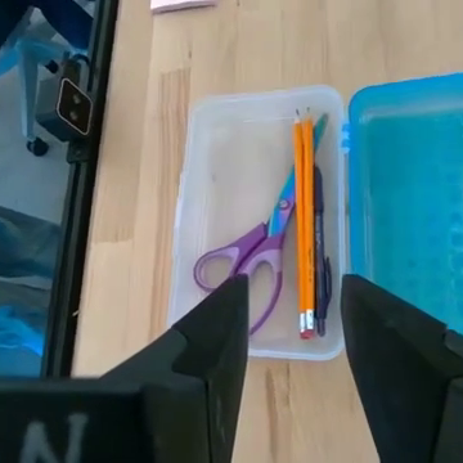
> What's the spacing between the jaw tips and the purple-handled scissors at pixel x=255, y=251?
It's 9.3 in.
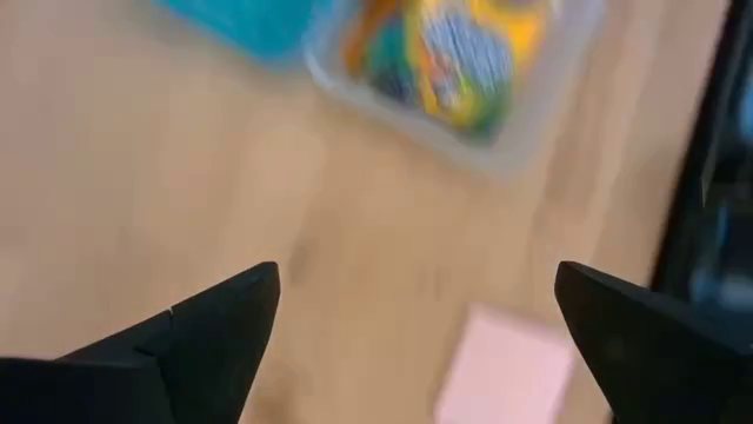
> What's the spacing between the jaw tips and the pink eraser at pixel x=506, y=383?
It's 6.0 in.
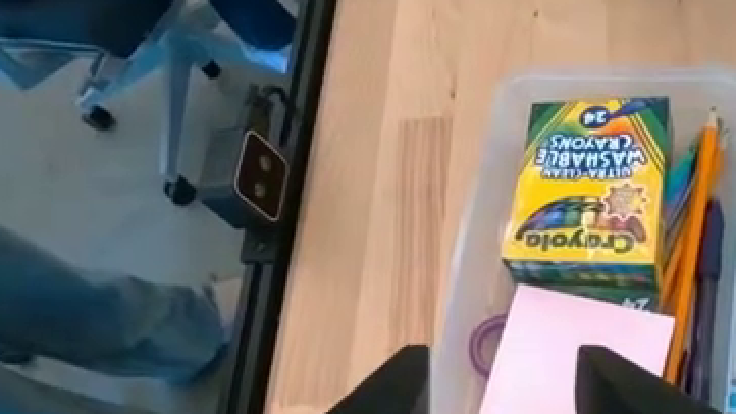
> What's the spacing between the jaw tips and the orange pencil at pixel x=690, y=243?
It's 9.4 in.
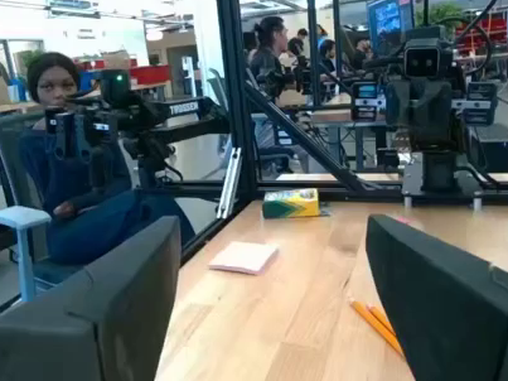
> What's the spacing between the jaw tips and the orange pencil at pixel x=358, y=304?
It's 15.0 in.
